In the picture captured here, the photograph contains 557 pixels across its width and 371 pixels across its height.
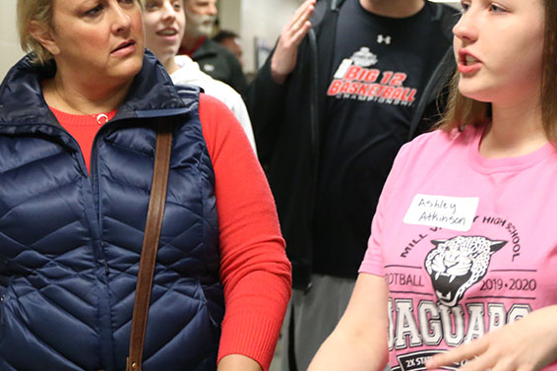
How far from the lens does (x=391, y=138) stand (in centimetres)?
272

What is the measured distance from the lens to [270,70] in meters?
2.87

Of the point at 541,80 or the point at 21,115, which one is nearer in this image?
the point at 541,80

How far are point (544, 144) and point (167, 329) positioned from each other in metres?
0.69

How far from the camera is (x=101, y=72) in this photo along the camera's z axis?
1.72m

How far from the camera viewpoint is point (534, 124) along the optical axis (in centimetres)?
139

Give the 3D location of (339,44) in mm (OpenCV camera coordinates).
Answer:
(188, -437, 2856)

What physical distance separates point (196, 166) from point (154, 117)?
0.12m

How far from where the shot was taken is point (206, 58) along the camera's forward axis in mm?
5314

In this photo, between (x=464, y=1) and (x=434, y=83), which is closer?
(x=464, y=1)

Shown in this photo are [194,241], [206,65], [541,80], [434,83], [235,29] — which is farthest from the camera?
[235,29]

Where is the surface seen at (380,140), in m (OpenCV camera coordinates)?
(0.30, -0.13, 2.73)

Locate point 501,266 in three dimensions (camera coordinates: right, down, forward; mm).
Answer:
(304, 110, 1263)

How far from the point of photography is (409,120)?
2740 millimetres

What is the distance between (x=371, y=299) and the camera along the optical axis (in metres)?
1.46

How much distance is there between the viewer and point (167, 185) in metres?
1.62

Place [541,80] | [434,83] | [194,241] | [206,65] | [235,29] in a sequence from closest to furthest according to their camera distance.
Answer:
1. [541,80]
2. [194,241]
3. [434,83]
4. [206,65]
5. [235,29]

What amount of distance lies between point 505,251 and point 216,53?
4.21m

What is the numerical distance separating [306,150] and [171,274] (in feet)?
4.03

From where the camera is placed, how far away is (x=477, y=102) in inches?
58.2

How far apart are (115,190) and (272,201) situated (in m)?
0.31

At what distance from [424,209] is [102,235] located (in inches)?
22.0
